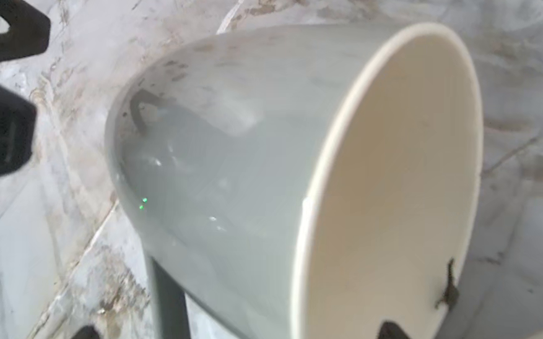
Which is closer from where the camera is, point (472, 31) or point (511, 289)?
point (511, 289)

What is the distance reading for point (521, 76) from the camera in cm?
14.9

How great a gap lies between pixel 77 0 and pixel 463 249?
0.345 metres

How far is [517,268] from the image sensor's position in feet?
0.416

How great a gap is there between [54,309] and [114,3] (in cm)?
21.3

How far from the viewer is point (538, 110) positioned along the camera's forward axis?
14.2 cm

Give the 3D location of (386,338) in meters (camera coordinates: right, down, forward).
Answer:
(0.024, 0.033, 0.096)

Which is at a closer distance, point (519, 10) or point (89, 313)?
point (519, 10)

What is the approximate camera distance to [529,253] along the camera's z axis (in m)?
0.127

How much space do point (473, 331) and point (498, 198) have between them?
37 millimetres

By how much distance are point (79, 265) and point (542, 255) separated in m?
0.182

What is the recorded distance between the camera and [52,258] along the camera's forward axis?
207mm

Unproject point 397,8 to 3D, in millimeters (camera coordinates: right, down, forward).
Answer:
(56, -68, 184)

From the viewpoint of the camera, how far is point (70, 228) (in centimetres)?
21.2

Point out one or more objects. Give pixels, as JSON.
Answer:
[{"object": "grey mug", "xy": [230, 159]}]

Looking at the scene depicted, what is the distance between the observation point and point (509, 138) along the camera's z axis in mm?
142

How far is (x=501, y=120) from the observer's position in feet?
0.477
